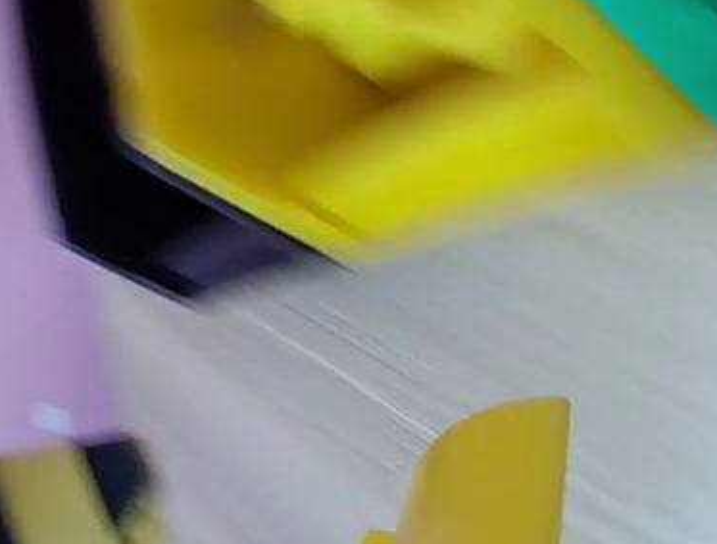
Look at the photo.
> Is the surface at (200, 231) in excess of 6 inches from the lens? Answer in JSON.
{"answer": true}
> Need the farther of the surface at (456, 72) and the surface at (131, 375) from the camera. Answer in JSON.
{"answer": "surface at (131, 375)"}
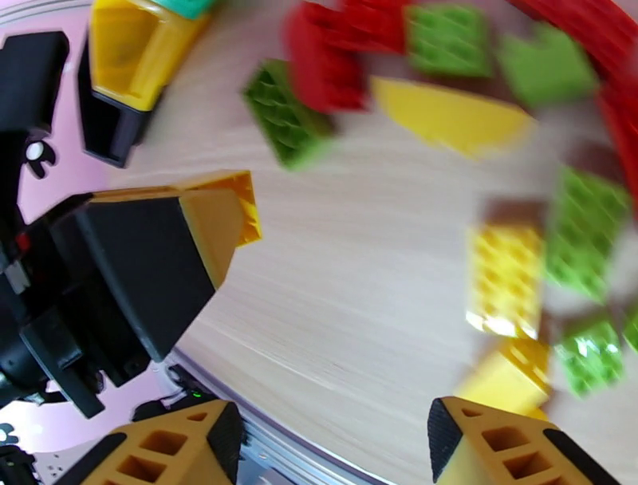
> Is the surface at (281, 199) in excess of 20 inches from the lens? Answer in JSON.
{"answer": false}
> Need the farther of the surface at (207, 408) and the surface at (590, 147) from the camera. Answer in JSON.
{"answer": "surface at (590, 147)"}
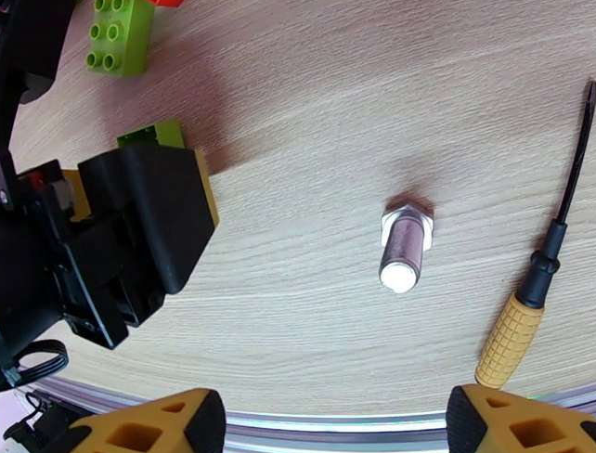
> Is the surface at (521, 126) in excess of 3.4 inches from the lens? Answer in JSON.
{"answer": true}
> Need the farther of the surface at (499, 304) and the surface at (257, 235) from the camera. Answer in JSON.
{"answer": "surface at (257, 235)"}
